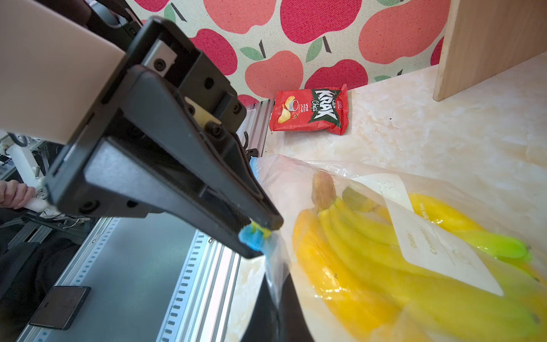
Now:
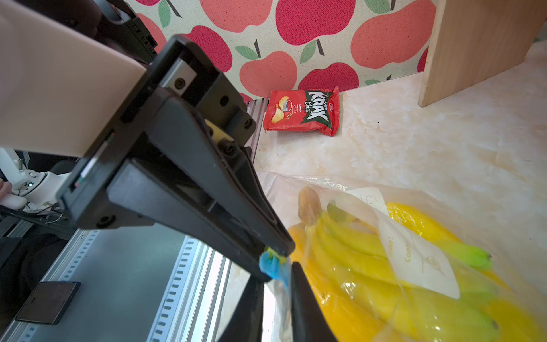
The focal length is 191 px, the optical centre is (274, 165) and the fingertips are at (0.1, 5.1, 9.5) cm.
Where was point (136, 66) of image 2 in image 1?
[114, 48]
